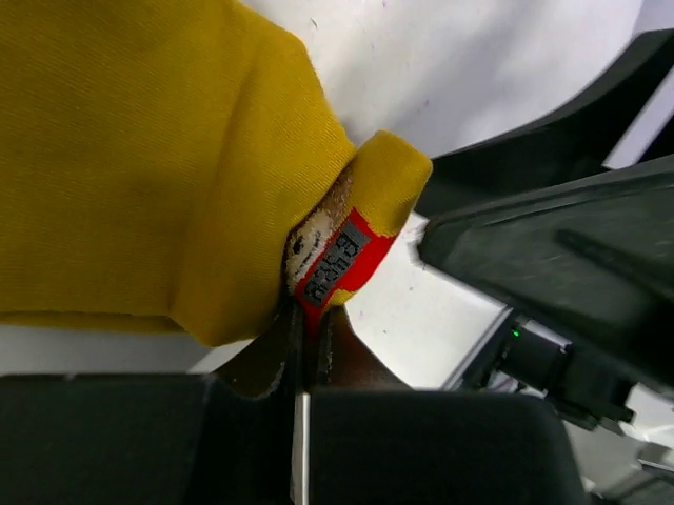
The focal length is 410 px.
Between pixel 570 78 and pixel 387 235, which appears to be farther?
pixel 570 78

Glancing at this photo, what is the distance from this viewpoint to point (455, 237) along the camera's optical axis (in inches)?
4.22

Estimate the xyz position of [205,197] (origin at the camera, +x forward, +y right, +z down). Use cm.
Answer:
(11.2, -3.5, -1.6)

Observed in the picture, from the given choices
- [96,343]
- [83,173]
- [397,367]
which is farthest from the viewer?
[397,367]

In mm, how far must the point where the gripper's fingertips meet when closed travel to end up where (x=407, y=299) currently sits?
118

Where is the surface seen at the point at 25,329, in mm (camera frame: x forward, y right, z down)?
(95, -72, 17)

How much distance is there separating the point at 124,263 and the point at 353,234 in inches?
2.40

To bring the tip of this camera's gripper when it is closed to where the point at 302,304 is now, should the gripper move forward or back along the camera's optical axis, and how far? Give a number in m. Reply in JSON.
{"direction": "back", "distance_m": 0.021}

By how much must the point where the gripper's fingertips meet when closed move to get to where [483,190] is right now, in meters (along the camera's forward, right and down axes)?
(0.017, 0.066, -0.044)

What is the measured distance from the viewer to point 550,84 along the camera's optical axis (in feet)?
1.05

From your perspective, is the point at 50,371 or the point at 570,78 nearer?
the point at 50,371

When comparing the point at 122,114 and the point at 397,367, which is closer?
the point at 122,114

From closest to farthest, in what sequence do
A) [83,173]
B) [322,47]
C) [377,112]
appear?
[83,173] → [322,47] → [377,112]

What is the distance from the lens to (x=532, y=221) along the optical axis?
10.5cm

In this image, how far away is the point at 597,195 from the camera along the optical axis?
101 mm

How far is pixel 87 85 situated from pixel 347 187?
2.66 inches

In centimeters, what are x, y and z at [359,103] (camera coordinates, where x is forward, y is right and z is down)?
(15.6, 0.9, -5.8)

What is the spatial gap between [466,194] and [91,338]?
0.14 m

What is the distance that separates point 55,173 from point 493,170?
5.71 inches

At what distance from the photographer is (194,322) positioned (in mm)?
119

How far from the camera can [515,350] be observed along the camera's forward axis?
487 millimetres

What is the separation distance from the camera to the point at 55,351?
0.10 m

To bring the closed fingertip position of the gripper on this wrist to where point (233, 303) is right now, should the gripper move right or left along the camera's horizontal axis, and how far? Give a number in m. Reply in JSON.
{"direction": "left", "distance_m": 0.024}

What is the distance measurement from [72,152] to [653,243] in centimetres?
14.0

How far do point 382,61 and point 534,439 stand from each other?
15.5cm

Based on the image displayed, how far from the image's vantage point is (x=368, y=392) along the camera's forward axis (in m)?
0.03

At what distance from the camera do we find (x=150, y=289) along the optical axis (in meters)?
0.11
